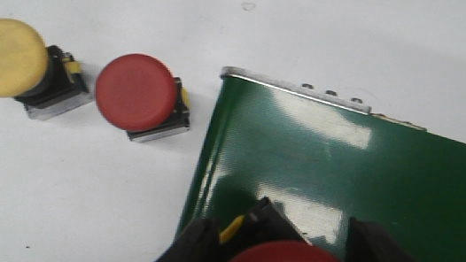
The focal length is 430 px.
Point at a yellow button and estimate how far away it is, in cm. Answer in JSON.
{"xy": [24, 59], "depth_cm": 21.3}
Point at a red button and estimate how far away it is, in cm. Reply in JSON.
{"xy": [135, 89], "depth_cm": 21.7}
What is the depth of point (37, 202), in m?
0.275
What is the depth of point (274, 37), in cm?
30.1
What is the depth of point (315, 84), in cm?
30.1
